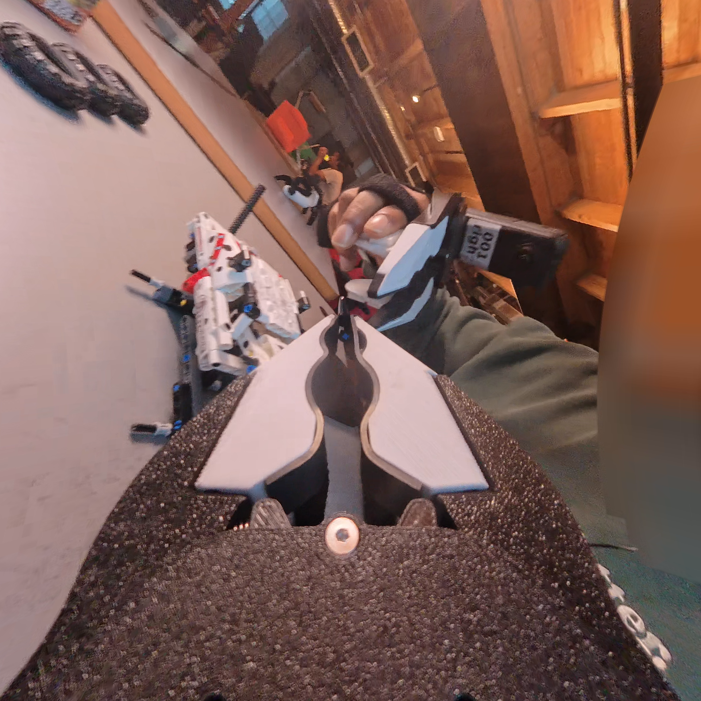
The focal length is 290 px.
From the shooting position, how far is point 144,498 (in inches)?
2.42

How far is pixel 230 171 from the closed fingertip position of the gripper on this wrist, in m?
0.551

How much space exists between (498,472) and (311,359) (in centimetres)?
6.5

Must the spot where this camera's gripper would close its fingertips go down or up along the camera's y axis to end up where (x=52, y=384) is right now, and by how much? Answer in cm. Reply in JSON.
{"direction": "down", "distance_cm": 3.0}

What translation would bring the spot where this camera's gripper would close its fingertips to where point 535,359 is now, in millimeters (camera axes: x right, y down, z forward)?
(245, 26, 236)

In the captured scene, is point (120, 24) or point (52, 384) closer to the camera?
point (52, 384)

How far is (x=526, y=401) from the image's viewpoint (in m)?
0.357

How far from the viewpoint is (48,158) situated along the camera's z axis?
213 millimetres

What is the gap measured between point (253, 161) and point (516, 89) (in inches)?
152.67

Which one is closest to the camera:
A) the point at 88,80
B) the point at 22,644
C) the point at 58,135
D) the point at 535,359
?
the point at 22,644

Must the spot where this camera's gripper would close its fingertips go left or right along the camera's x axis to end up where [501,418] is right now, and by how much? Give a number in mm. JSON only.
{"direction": "right", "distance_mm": 175}

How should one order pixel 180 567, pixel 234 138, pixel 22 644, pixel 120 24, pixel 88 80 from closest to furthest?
pixel 180 567, pixel 22 644, pixel 88 80, pixel 120 24, pixel 234 138

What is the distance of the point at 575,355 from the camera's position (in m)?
0.373

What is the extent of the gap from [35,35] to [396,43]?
651.7 cm

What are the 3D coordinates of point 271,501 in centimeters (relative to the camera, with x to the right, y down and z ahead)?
(-1.6, 3.1, 6.0)

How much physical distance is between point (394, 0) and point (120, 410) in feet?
21.329

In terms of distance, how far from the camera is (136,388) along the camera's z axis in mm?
173

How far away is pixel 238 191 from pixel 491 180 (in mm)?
4484

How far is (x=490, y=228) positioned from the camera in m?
0.247

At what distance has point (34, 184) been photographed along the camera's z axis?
0.190 metres

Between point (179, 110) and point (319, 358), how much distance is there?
620 millimetres

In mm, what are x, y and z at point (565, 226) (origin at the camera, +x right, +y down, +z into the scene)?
(2844, -1641, 3893)

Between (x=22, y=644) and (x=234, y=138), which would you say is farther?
(x=234, y=138)

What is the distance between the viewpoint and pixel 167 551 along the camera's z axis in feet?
0.175

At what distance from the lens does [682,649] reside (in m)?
0.180

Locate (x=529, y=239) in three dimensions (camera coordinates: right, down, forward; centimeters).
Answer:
(13.9, -8.6, 22.8)
